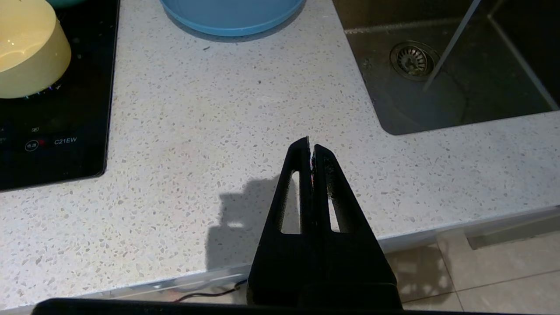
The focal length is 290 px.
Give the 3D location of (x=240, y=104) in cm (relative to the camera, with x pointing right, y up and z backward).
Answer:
(-4.3, 6.0, -30.4)

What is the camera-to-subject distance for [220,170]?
0.27 metres

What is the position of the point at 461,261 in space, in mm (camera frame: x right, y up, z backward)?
(656, -368, -1026)

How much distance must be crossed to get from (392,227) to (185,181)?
0.637ft

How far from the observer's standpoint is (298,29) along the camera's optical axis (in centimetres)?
35.6

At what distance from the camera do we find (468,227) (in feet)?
0.89

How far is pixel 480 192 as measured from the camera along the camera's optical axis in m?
0.28

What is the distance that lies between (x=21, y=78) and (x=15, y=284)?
0.19 m

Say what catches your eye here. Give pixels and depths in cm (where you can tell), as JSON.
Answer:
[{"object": "yellow bowl", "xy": [30, 47]}, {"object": "grey-blue plate", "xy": [232, 15], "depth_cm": 36.2}]

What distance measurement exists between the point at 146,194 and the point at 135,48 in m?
0.18

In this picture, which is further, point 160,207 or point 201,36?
point 201,36

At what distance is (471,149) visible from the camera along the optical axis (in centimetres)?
29.4

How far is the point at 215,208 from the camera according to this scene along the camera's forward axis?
257 mm

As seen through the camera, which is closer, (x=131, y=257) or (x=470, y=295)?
(x=131, y=257)

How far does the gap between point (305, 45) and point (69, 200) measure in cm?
29.7

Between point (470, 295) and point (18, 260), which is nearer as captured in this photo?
point (18, 260)

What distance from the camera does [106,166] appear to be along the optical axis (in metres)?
0.27

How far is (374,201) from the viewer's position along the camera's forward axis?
10.49 inches
